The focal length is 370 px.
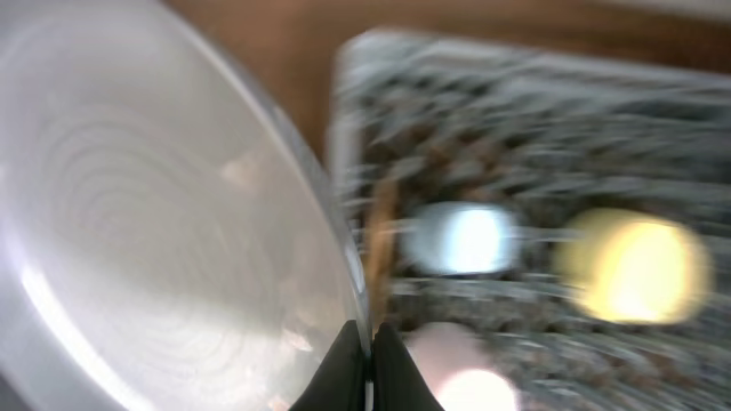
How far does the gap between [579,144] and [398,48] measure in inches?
8.47

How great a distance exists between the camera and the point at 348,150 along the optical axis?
0.376m

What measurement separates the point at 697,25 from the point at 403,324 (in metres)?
0.440

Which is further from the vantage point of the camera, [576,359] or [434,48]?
[576,359]

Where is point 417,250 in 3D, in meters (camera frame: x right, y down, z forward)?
(0.055, 0.047, 0.371)

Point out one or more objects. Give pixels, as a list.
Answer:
- plate [161,230]

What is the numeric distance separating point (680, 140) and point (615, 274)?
171 mm

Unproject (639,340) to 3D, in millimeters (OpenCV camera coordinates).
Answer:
(295, 146, 391)

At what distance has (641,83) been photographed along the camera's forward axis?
0.354m

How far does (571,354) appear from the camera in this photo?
1.257 ft

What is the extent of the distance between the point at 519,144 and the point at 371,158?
0.155 metres

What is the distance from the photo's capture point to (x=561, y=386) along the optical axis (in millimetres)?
381

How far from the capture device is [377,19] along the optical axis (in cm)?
39.4

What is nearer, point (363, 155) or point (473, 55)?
point (473, 55)

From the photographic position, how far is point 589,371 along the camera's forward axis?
0.385 meters

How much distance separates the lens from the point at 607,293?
34.5 centimetres

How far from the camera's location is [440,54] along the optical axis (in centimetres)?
33.8
